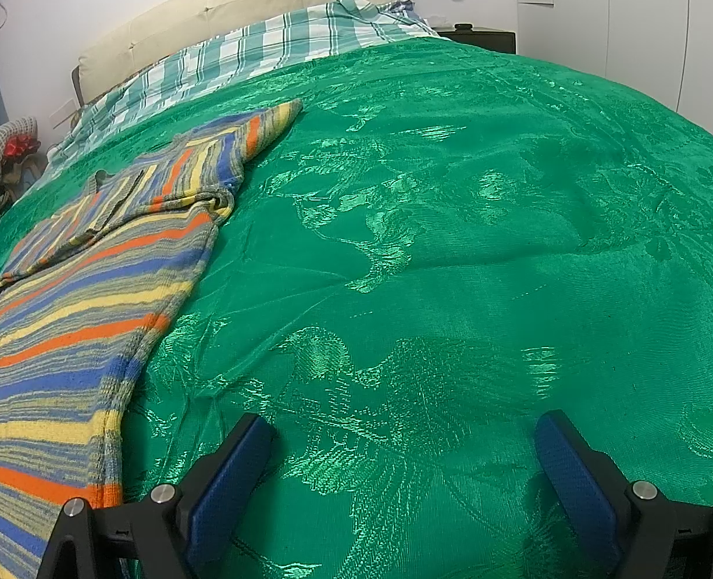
<question>What depth would a depth sensor at the camera report for the point at <123, 320>? (in meters)</question>
<answer>~0.148 m</answer>
<question>Does the point at <346, 106> fall at a range of less than 0.5 m from the camera?</question>
<answer>Yes</answer>
<question>depth of the point at <230, 385>
(in meters)</question>
<answer>~0.117 m</answer>
<question>What distance is the point at <600, 318> from the camera at? (in meters)</question>
<answer>~0.103 m</answer>
<question>From the camera, how far is the point at <238, 230>? (in meters)</question>
<answer>~0.190 m</answer>
<question>What's the z-distance of the point at <357, 157> from the camera? (in meters)</question>
<answer>~0.219 m</answer>
